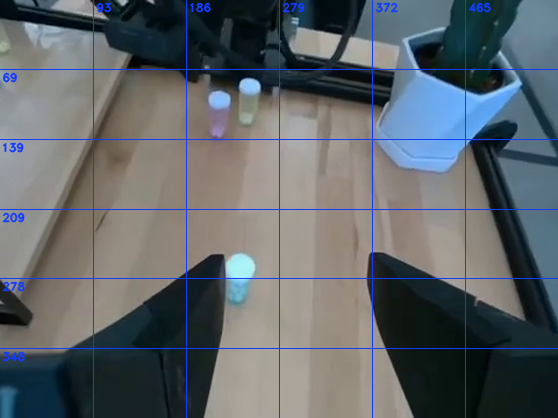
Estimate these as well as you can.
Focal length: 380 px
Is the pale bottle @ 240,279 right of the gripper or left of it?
left

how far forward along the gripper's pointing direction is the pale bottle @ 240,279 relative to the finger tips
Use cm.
about 19.4 cm

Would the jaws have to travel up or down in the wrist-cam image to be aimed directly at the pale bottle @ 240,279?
down

